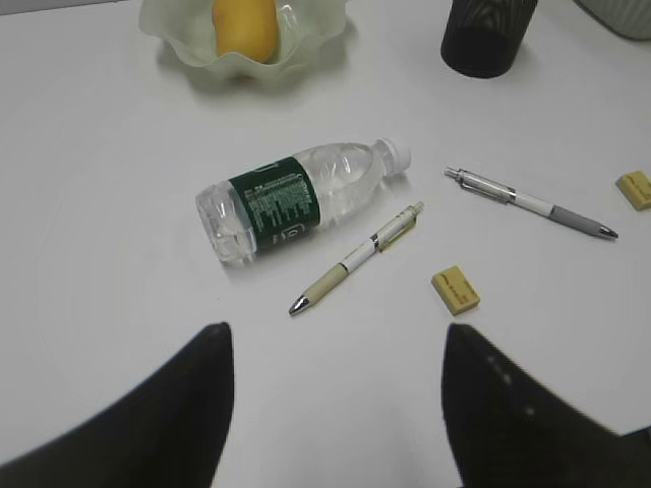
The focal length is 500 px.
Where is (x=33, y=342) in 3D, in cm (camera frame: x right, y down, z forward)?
(-20.4, 8.2, 35.2)

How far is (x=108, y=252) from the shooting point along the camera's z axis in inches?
15.56

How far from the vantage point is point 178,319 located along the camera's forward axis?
0.36m

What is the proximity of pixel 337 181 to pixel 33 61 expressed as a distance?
1.206 feet

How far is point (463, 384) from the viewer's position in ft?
0.34

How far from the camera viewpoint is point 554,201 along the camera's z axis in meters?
0.43

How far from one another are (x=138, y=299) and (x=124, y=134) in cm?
17.5

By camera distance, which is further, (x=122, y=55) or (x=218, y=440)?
(x=122, y=55)

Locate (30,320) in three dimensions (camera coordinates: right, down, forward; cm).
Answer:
(-21.2, 6.9, 36.2)

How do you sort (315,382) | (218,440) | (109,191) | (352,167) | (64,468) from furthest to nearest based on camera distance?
(109,191), (352,167), (315,382), (218,440), (64,468)

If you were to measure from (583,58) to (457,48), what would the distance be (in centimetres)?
14.9

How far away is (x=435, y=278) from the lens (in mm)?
380

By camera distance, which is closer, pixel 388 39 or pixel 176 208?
pixel 176 208

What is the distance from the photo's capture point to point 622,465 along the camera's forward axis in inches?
2.55

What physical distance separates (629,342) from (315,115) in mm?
323

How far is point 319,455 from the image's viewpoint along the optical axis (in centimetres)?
31.4

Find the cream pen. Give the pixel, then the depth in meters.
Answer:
(356, 259), 0.388 meters

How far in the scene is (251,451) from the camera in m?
0.32
